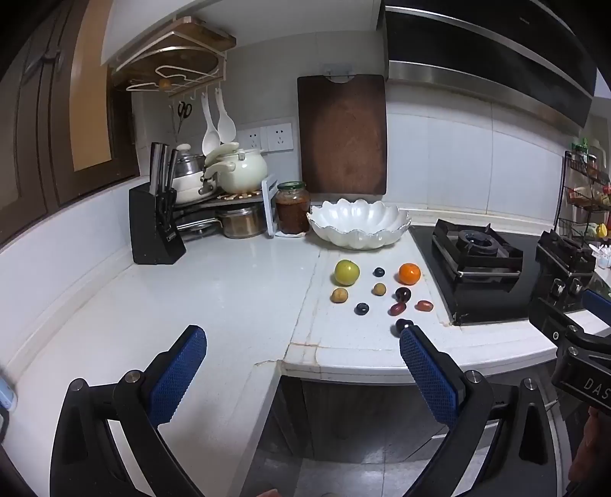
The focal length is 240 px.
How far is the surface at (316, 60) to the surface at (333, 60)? About 56 millimeters.
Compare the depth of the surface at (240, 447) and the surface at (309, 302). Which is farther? The surface at (309, 302).
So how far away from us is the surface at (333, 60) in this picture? About 528 millimeters.
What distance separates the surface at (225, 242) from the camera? About 680 millimeters.
